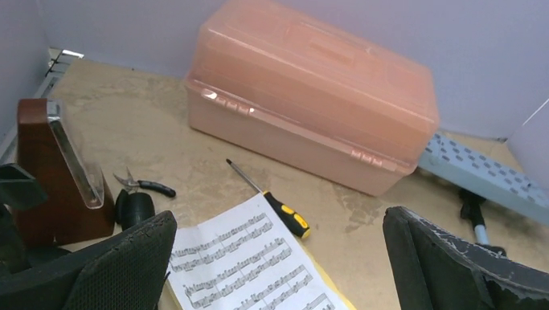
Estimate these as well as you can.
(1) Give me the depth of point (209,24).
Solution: Roughly 20.9 inches from the viewpoint.
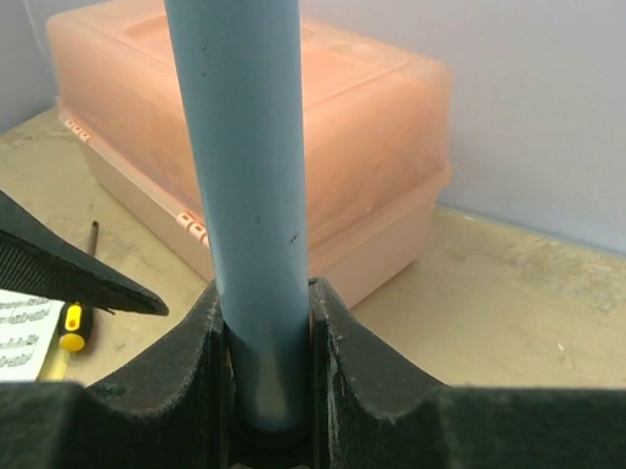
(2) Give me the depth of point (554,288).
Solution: Roughly 20.4 inches from the viewpoint.
